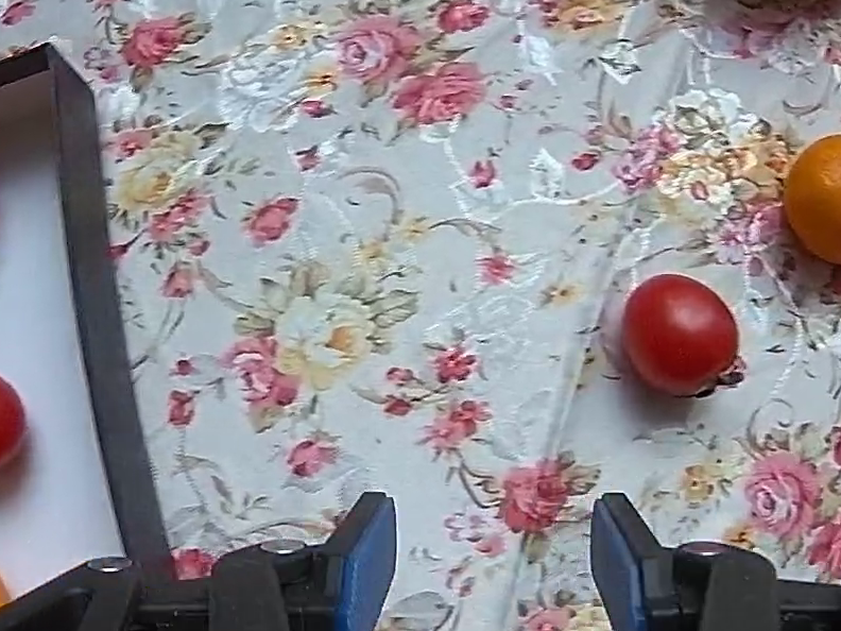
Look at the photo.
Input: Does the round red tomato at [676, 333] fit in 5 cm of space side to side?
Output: yep
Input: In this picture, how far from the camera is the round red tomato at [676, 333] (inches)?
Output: around 9 in
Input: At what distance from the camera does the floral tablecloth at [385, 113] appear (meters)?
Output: around 0.25 m
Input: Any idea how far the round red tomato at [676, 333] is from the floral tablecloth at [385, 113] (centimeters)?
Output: around 12 cm
